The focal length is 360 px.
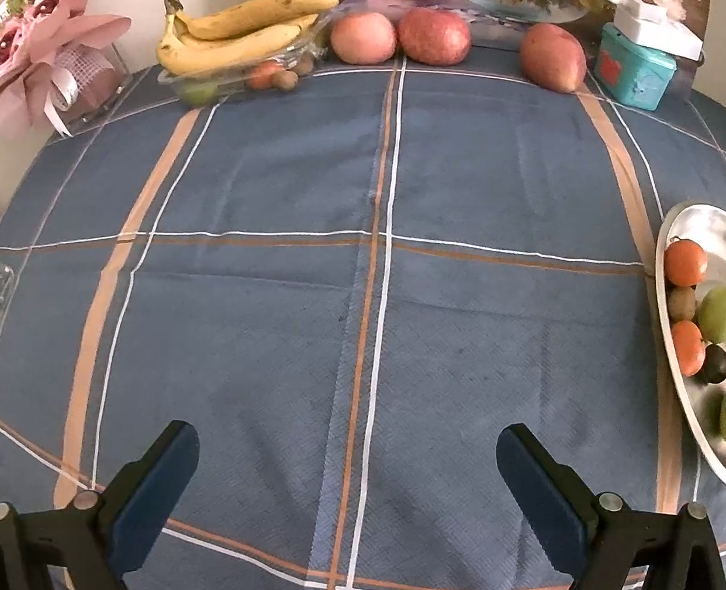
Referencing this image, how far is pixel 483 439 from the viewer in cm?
18.0

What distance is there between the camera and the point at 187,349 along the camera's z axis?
0.222m

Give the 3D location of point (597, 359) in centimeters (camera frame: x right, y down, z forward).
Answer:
(14.9, 3.8, 19.0)

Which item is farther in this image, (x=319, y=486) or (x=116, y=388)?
(x=116, y=388)

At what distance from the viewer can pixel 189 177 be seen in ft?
0.971

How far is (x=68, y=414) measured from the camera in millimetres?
208

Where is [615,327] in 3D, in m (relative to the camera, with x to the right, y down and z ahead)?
(0.169, 0.019, 0.196)

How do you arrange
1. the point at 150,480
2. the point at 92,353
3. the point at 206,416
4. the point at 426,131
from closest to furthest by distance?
the point at 150,480
the point at 206,416
the point at 92,353
the point at 426,131

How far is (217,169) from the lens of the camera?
0.294m

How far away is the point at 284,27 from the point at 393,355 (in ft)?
1.125

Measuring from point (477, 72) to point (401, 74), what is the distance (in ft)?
0.278

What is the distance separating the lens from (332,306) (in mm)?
224

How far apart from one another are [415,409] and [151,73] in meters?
0.648

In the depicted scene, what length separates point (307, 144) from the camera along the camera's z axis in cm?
29.1

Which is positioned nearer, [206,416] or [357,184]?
[206,416]

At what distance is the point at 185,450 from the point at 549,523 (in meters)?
0.103

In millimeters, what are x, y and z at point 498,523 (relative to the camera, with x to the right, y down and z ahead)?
(77, 123, 158)

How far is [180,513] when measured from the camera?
6.80 inches

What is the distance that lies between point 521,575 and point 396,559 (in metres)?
0.074

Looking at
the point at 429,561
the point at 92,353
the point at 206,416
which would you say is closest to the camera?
the point at 429,561

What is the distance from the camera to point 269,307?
0.749ft

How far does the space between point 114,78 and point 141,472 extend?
2.149 ft

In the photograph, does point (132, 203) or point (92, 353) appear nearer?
point (92, 353)
